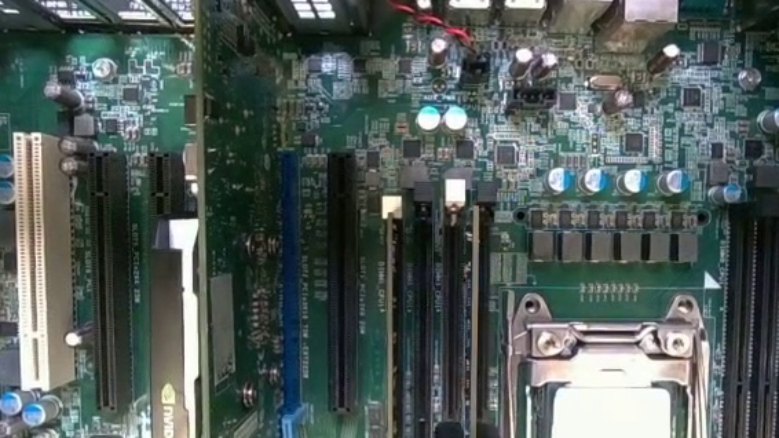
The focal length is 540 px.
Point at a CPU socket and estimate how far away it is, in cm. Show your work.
Pixel: (614, 412)
Endpoints: (508, 401), (708, 403)
Size in pixels = sqrt((708 - 508)**2 + (403 - 401)**2) = 200 px
Physical size ~ 7.2 cm
Distance from the camera = focal length * physical size / size in pixels = 540 * 7.2 / 200 = 19.4 cm
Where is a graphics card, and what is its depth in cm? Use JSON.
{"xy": [174, 393], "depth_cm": 12.5}
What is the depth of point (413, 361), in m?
0.193
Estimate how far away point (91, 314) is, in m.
0.192
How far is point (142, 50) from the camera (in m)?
0.189
